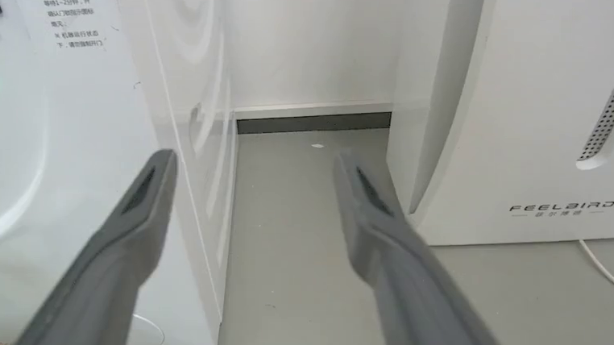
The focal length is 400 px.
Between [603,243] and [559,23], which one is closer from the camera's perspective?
[559,23]

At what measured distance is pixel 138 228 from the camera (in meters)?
0.080

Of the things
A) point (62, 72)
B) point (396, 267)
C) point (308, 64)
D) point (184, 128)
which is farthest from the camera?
point (308, 64)

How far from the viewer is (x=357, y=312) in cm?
60.2

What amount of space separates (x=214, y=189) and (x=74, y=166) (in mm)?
247

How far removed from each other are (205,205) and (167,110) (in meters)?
0.180

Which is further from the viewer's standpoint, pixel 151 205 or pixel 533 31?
pixel 533 31

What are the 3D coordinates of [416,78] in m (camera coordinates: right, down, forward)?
(0.151, -0.132, 0.575)

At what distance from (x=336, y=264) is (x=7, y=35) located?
0.545 meters

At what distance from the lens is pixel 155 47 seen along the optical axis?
29.2 cm

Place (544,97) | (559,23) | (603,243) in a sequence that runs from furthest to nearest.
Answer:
(603,243) > (544,97) > (559,23)

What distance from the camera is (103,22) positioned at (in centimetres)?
22.4

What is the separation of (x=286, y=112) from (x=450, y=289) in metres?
0.810

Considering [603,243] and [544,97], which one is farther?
[603,243]

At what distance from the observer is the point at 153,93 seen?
28.1 cm

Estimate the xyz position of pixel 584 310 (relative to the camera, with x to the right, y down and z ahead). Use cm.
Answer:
(37.7, 18.8, 60.7)

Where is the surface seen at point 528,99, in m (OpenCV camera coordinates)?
(0.244, -0.082, 0.473)

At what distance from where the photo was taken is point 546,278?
645 millimetres

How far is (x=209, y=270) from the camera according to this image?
48.5 centimetres

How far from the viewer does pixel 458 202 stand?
597mm

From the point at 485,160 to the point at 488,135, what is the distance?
0.044m

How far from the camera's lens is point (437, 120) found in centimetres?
54.6

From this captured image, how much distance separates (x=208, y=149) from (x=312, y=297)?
0.911 ft
